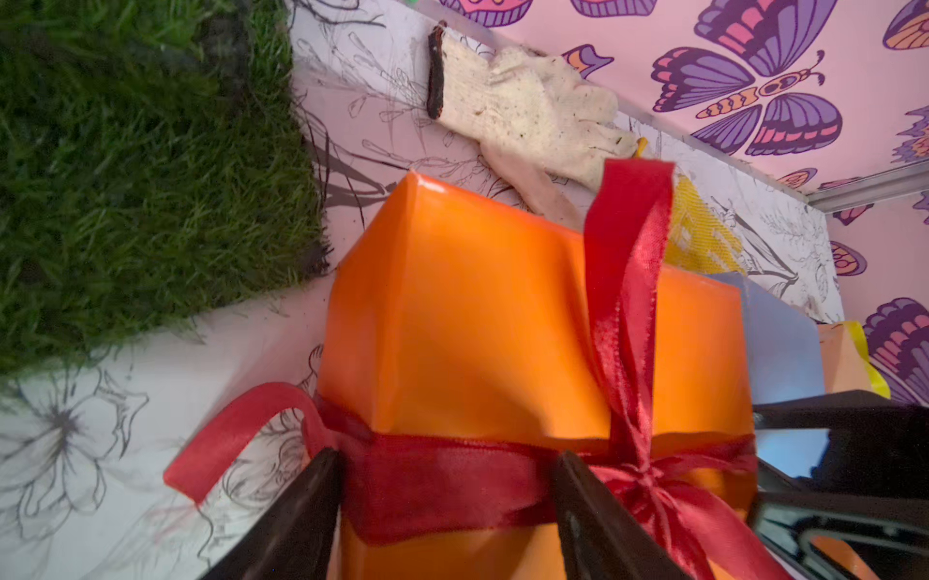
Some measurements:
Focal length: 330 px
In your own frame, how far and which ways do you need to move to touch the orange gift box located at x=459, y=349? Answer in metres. 0.003 m to the right, then 0.035 m up, then 0.007 m forward
